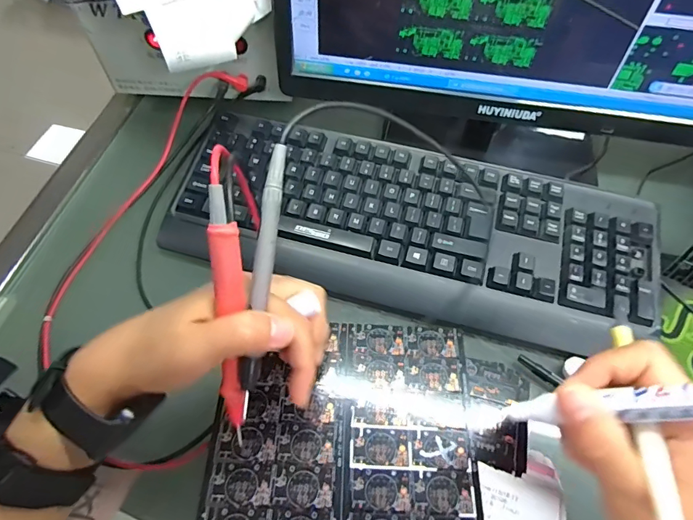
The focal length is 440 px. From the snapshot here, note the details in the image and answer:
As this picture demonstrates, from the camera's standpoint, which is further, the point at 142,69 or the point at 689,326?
the point at 142,69

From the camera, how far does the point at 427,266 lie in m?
0.380

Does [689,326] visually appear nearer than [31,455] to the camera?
No

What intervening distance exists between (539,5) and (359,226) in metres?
0.225

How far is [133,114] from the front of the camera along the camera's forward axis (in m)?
0.494

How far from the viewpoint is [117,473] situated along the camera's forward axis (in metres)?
0.320

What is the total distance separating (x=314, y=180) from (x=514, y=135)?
23.4 centimetres

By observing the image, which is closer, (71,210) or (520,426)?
(520,426)

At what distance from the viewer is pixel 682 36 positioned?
0.341 m

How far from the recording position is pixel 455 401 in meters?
0.295

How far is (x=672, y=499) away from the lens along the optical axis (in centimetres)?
18.5

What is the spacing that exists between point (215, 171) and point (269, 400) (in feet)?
0.513

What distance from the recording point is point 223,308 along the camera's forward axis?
0.223 m

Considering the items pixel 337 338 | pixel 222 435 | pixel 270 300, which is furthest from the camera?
pixel 337 338

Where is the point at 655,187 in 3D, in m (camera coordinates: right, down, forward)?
(0.365, -0.085, 0.517)

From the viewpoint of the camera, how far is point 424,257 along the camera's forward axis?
381 mm

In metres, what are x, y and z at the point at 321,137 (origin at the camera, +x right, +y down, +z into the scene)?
(-0.024, -0.122, 0.434)

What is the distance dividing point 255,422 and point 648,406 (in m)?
0.215

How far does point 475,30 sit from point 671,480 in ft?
1.107

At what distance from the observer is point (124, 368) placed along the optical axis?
0.226m

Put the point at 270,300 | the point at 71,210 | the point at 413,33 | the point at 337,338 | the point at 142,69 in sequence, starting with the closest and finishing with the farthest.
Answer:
the point at 270,300 → the point at 337,338 → the point at 413,33 → the point at 71,210 → the point at 142,69

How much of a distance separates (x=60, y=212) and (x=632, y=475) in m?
0.487

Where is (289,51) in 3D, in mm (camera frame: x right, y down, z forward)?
(-53, -192, 404)
